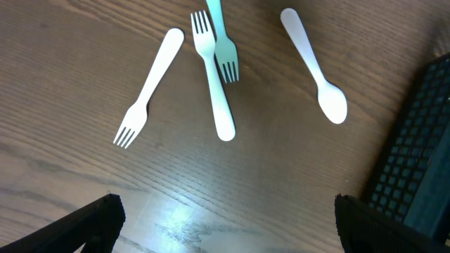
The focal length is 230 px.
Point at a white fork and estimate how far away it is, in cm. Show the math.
Position in the image: (133, 122)
Opposite edges: (121, 146), (179, 30)
Size in pixels = sqrt((179 - 121)^2 + (146 - 30)^2) = 130 px
True size ≈ 16.3 cm
Distance = focal length * true size / size in pixels = 230 * 16.3 / 130 = 28.8 cm
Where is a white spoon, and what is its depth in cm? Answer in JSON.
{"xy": [330, 95], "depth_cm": 28.6}
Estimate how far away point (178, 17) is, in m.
0.288
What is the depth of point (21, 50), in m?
0.285
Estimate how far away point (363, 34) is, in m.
0.292
